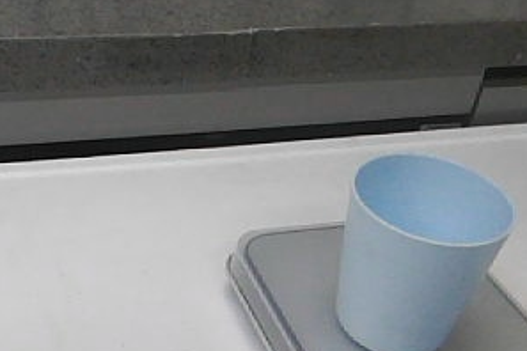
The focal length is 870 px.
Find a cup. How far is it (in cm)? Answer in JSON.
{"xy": [430, 222], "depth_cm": 44.8}
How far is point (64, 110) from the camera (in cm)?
62.3
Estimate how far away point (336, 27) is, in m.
0.630
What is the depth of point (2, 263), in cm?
53.4
